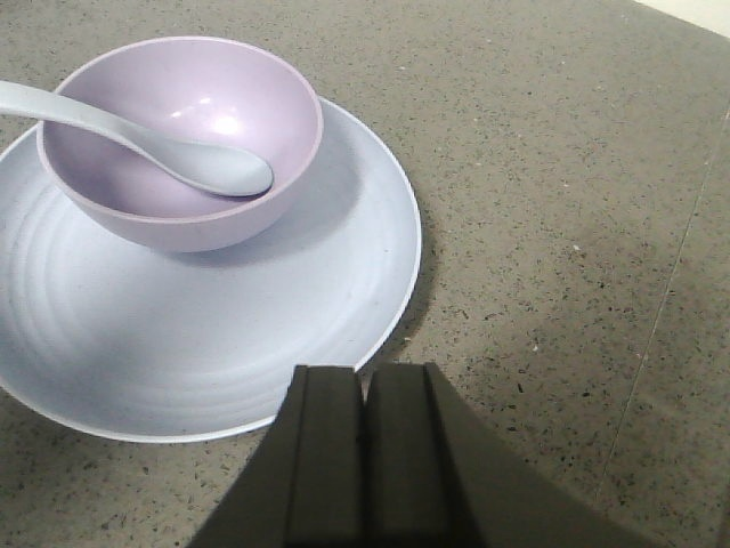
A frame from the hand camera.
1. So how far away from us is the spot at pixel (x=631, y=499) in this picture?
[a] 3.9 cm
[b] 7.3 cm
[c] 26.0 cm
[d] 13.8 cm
[c]
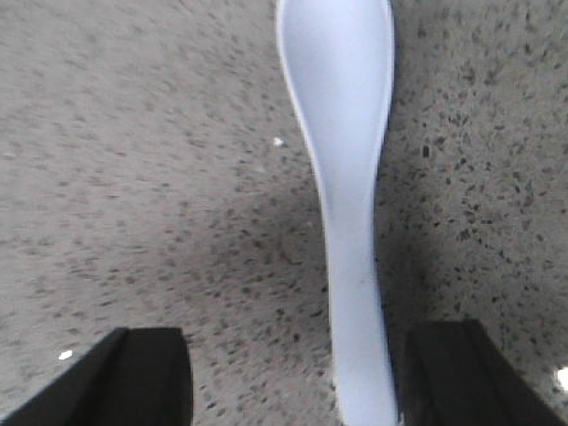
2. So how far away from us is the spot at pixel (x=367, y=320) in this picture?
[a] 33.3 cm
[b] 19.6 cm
[b]
